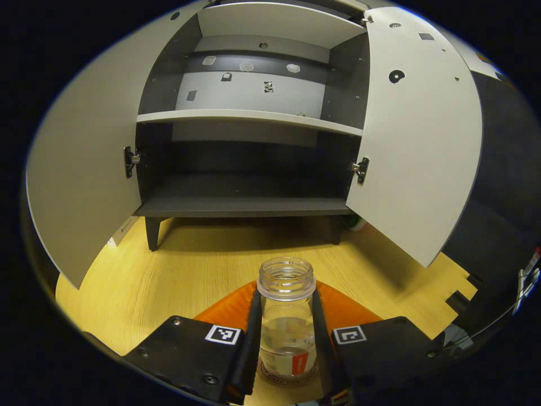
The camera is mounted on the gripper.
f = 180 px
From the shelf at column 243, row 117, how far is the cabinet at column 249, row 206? 19.3 cm
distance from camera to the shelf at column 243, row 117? 26.4 cm
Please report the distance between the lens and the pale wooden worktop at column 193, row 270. 32.7 cm
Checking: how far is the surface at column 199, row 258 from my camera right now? 36.4 cm
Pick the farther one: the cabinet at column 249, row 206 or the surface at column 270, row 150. the surface at column 270, row 150
